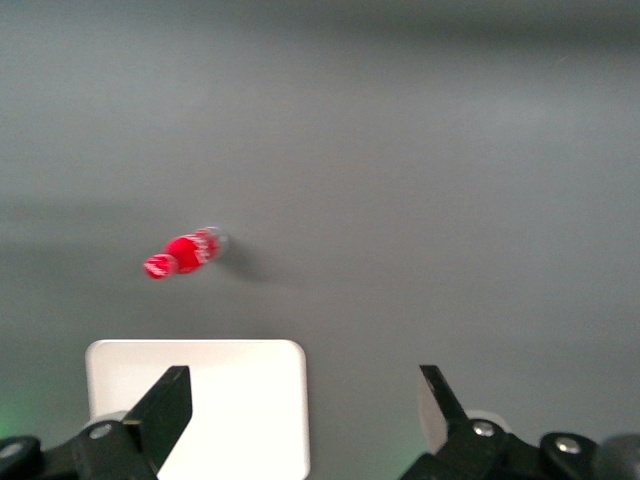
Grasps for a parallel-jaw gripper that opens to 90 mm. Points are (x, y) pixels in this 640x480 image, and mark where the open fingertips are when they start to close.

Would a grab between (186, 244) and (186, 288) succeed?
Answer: No

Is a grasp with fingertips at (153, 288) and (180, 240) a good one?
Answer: Yes

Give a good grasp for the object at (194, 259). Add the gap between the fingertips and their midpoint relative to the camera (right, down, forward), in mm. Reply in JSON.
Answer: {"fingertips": [[173, 237], [176, 291]], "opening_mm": 71, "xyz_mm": [-194, 31, 498]}

